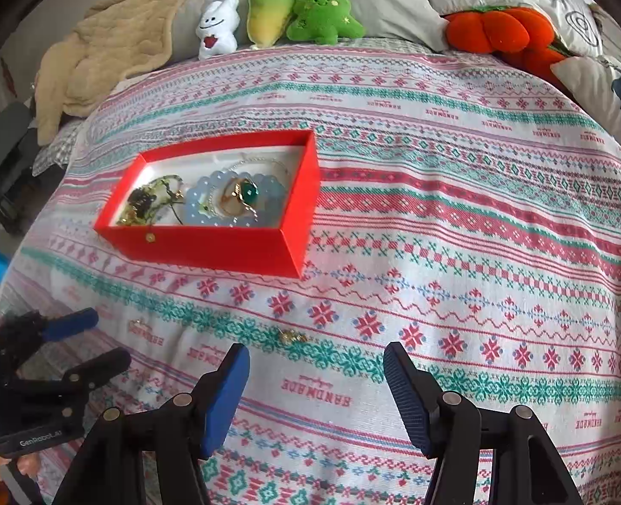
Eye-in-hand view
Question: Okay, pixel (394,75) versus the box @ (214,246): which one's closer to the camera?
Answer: box @ (214,246)

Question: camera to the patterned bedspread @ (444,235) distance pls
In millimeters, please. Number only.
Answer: 174

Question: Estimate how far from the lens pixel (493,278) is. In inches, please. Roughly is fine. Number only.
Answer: 6

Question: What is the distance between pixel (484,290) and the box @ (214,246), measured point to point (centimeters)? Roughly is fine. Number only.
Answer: 18

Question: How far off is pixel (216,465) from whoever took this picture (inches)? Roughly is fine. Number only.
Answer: 4

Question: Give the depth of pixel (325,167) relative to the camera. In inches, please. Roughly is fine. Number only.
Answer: 9

